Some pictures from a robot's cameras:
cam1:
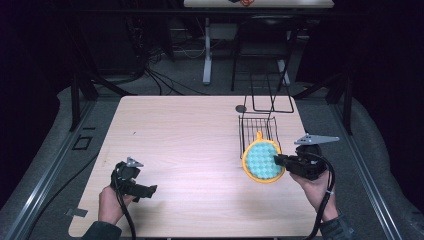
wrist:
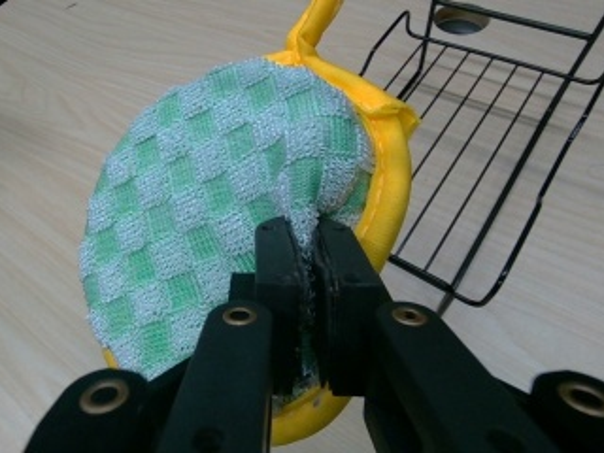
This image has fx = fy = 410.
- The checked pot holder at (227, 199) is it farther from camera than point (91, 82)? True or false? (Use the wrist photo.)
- false
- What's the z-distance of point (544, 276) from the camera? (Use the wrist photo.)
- about 26.7 centimeters
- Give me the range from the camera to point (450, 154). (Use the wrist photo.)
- about 32.1 centimeters
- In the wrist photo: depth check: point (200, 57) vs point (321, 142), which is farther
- point (200, 57)
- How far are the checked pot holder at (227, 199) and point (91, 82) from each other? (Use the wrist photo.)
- about 38.2 centimeters
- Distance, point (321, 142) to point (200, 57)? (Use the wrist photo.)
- about 35.8 centimeters
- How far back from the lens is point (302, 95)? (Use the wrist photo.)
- about 11.7 centimeters
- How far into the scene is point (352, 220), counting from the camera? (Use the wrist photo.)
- about 12.0 centimeters
